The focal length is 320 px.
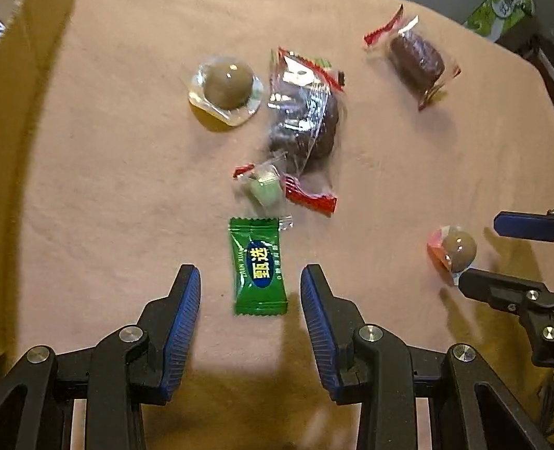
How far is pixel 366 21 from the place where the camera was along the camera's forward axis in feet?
0.735

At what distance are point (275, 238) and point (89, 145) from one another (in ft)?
0.346

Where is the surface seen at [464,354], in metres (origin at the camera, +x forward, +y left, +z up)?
(0.071, -0.052, -0.036)

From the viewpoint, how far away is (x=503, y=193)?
0.768 feet

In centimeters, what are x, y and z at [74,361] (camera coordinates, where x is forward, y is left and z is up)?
(6.7, 5.3, -3.9)

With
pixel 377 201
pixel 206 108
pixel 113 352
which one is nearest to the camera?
pixel 113 352

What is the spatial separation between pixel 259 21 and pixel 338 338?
20.1 centimetres

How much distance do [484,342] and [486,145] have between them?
17.0 centimetres

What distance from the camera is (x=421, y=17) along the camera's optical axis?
0.855 feet

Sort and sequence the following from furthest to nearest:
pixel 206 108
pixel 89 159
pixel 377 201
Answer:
pixel 377 201 → pixel 206 108 → pixel 89 159

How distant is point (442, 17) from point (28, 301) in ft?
1.483

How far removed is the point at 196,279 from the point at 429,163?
0.580ft

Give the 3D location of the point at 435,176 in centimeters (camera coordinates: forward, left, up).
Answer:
(20.6, -11.3, 3.2)

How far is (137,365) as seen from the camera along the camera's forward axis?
7.0cm

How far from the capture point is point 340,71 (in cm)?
19.8

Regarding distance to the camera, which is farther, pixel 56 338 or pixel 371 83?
pixel 371 83

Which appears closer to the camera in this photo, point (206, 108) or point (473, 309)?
point (206, 108)

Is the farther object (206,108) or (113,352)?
(206,108)

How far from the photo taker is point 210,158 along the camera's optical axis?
156 mm

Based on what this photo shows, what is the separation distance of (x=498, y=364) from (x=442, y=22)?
1.147ft

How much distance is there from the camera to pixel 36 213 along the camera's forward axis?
121 millimetres

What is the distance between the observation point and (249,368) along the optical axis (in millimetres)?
140

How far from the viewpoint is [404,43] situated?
0.198m
